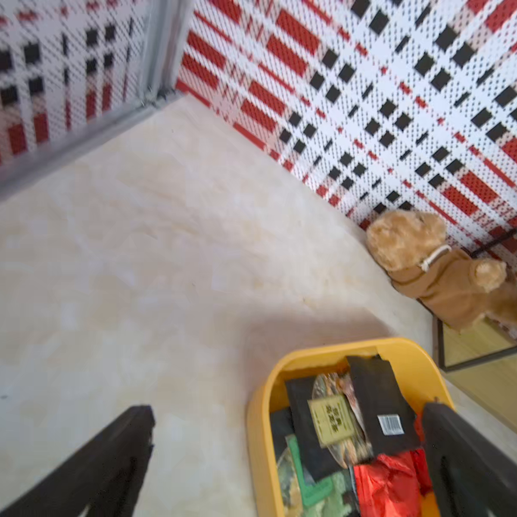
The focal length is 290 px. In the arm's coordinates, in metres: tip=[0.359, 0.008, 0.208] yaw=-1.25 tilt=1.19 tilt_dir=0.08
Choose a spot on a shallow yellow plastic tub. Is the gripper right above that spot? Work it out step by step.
Shallow yellow plastic tub: at (303, 363)
Going straight down, the gripper lands at: (157, 462)
Error right in the image ≈ 0.111 m
Error up in the image ≈ 0.079 m
Image right, in the arm's axes = (cos(yaw), sin(yaw)) = (cos(-1.25), sin(-1.25)) = (0.315, -0.949)
Image up, in the arm's axes = (-sin(yaw), cos(yaw)) = (0.949, 0.315)
Move = error right * image right + error up * image up = 0.111 * (0.315, -0.949) + 0.079 * (0.949, 0.315) = (0.110, -0.080) m
Target = tip + move = (0.359, 0.008) + (0.110, -0.080) = (0.469, -0.072) m
Length of the move = sqrt(0.110^2 + (-0.080)^2) = 0.136 m
Lined up (within 0.02 m)? 0.136 >= 0.02, so no
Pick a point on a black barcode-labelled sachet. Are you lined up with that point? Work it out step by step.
Black barcode-labelled sachet: at (389, 421)
Going straight down, the gripper lands at: (157, 462)
Error right in the image ≈ 0.209 m
Error up in the image ≈ 0.037 m
Image right, in the arm's axes = (cos(yaw), sin(yaw)) = (cos(-1.25), sin(-1.25)) = (0.315, -0.949)
Image up, in the arm's axes = (-sin(yaw), cos(yaw)) = (0.949, 0.315)
Move = error right * image right + error up * image up = 0.209 * (0.315, -0.949) + 0.037 * (0.949, 0.315) = (0.101, -0.187) m
Target = tip + move = (0.359, 0.008) + (0.101, -0.187) = (0.460, -0.179) m
Length of the move = sqrt(0.101^2 + (-0.187)^2) = 0.213 m
Lined up (within 0.02 m)? 0.213 >= 0.02, so no
